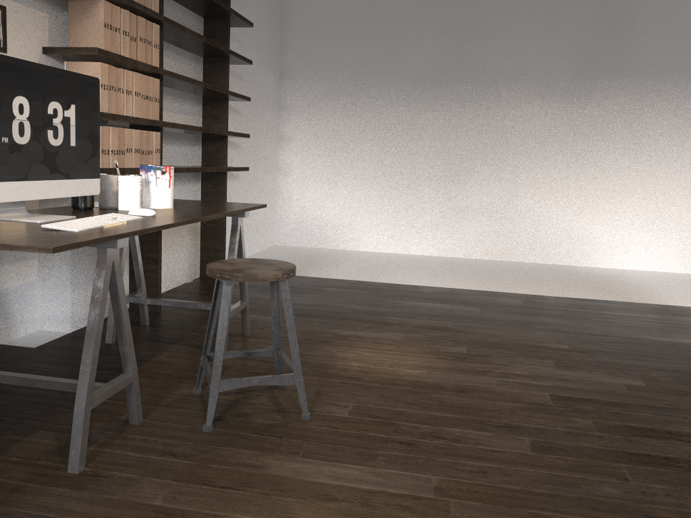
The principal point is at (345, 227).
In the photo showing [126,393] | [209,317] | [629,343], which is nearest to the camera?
[126,393]

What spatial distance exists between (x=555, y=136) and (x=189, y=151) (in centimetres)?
341

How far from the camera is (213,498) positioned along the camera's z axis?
158 cm

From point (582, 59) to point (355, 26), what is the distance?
7.08 ft

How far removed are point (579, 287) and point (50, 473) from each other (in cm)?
400

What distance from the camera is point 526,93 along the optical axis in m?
5.64

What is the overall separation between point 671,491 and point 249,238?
4.21 metres

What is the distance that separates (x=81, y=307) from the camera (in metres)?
3.04

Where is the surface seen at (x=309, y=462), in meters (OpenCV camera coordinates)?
(-0.11, 0.70, 1.79)

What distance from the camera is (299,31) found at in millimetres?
5980

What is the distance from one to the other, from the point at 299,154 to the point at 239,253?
334cm

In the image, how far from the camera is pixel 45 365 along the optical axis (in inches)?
98.3

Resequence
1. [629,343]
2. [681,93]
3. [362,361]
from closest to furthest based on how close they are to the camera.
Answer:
[362,361], [629,343], [681,93]

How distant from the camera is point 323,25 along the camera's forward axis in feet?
19.4

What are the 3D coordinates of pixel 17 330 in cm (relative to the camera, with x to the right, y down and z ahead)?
(-156, 49, 284)

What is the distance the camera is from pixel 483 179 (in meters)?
5.79

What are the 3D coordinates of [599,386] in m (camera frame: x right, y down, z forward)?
(1.07, 0.67, 2.52)

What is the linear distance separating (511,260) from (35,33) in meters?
4.54

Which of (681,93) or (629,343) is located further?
(681,93)

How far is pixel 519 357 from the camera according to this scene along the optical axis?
9.37ft

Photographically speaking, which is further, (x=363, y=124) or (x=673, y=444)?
(x=363, y=124)

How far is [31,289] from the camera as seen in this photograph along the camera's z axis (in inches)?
115

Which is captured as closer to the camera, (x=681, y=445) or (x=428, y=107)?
(x=681, y=445)
